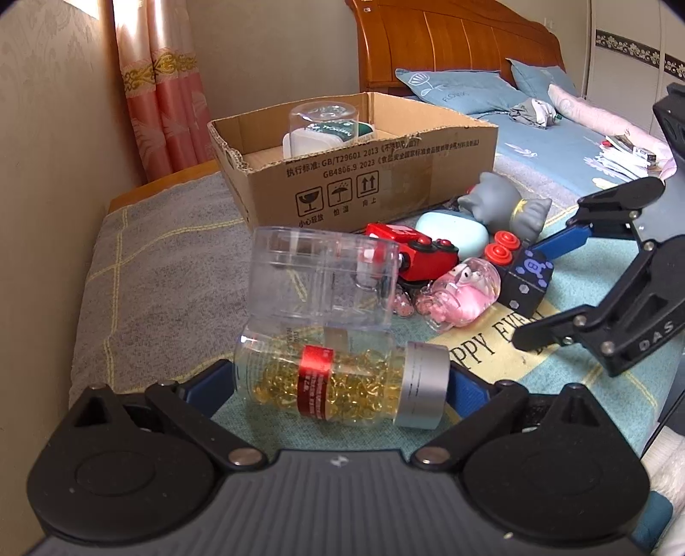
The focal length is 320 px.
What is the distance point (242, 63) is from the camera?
1.038 metres

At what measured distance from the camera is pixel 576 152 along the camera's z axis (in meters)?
0.763

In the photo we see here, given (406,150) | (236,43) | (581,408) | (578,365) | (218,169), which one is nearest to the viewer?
(581,408)

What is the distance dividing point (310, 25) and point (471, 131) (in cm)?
128.5

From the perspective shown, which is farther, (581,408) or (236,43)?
(236,43)

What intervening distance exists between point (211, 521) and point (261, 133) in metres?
0.434

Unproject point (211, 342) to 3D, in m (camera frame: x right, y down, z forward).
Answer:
(-0.078, 0.034, 0.183)

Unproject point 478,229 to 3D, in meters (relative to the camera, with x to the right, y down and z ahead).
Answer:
(0.106, -0.045, 0.225)

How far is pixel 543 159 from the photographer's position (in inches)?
27.27

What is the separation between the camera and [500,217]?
224mm

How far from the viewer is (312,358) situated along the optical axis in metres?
0.119

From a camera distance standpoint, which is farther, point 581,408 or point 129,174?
point 129,174

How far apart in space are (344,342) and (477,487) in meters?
0.082

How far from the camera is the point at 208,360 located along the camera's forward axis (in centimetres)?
17.4

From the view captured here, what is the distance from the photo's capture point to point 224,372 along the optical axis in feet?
0.404

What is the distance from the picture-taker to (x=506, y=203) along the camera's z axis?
22.3cm

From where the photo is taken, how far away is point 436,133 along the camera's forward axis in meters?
0.229

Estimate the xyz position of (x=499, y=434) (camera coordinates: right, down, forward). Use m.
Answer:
(0.042, 0.039, 0.070)

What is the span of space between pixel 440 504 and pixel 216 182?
1.259 ft

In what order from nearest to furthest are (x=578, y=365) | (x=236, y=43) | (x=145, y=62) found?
(x=578, y=365), (x=145, y=62), (x=236, y=43)

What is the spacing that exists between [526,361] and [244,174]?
0.206 m

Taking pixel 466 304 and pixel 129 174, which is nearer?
pixel 466 304

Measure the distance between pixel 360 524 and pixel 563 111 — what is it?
1958 mm
